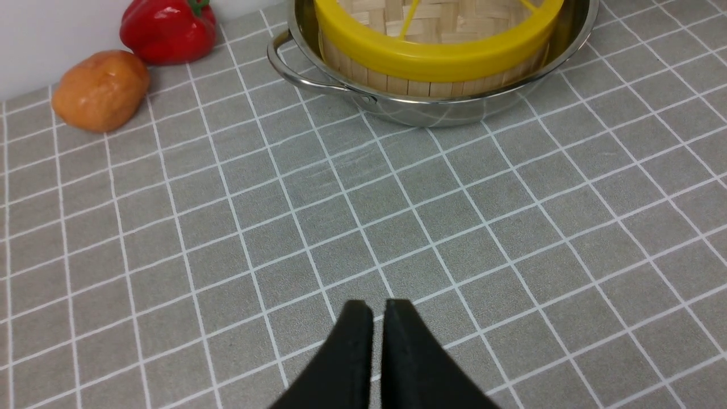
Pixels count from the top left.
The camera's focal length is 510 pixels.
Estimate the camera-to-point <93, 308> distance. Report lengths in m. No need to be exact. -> 0.40
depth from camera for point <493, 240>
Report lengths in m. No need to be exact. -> 0.41
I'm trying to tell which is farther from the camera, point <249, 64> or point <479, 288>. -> point <249, 64>
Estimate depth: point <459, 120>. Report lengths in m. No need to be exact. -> 0.45
